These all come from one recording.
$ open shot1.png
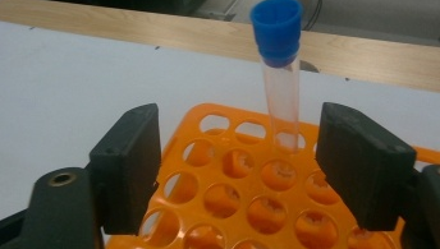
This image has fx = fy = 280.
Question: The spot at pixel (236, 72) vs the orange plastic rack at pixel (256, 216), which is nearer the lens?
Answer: orange plastic rack at pixel (256, 216)

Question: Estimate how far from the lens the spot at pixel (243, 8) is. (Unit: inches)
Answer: 69.6

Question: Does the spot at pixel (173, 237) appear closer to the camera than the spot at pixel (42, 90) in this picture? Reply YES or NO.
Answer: YES

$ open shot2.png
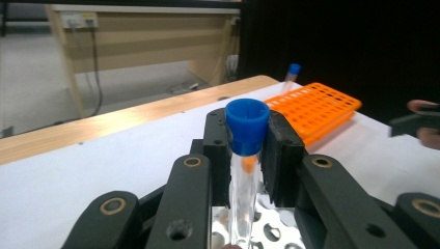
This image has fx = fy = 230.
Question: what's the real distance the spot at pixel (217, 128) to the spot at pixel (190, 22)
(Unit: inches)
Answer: 67.7

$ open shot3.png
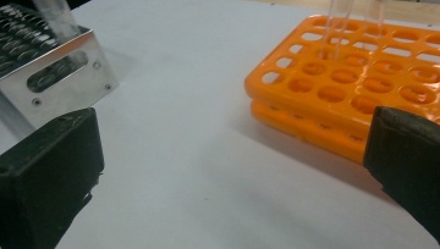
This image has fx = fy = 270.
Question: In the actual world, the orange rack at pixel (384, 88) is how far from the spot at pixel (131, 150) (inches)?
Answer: 8.2

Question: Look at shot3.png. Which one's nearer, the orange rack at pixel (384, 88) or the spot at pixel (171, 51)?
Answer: orange rack at pixel (384, 88)

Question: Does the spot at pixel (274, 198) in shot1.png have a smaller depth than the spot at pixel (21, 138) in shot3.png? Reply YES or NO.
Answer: YES

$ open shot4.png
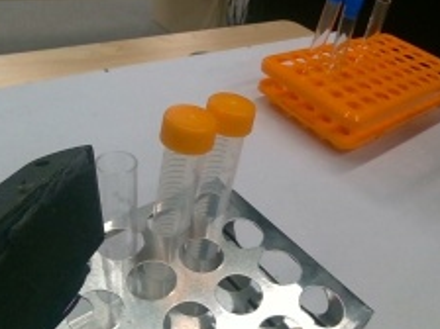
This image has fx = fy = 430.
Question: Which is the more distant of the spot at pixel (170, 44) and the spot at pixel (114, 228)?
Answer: spot at pixel (170, 44)

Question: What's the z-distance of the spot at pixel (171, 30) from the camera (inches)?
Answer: 87.2

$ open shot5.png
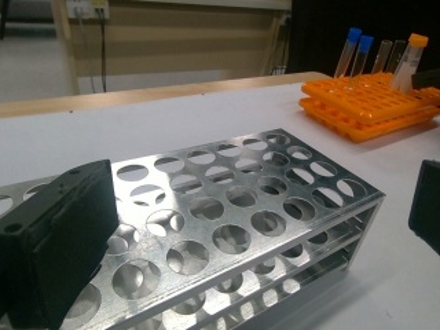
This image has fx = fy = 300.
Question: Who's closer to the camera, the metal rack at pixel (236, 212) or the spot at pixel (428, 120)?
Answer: metal rack at pixel (236, 212)

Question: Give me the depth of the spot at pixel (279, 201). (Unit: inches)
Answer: 6.7

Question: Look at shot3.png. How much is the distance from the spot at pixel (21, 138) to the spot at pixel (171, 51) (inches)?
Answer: 8.0

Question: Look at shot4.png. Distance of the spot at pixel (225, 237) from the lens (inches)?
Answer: 7.6

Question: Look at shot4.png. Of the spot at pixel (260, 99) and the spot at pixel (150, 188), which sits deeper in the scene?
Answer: spot at pixel (260, 99)

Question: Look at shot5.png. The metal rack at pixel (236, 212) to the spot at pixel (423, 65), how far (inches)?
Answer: 48.4

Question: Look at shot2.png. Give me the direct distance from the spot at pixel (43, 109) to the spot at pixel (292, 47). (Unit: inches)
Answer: 69.8

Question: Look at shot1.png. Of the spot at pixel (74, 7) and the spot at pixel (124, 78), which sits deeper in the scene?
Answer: spot at pixel (74, 7)

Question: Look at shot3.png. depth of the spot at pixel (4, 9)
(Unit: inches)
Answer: 14.6

